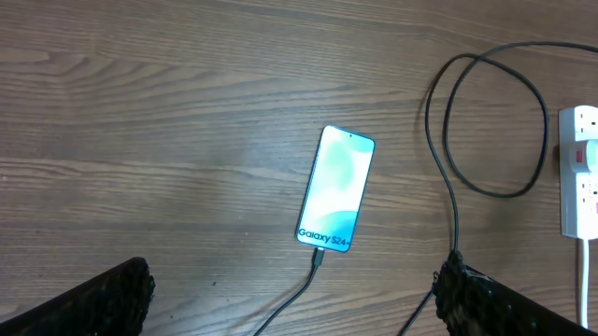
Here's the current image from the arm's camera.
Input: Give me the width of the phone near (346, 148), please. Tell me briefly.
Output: Around 0.074 m across.
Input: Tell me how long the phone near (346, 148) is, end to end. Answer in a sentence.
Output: It's 0.158 m long.
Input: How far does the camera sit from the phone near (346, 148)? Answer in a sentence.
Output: I'd estimate 0.405 m.
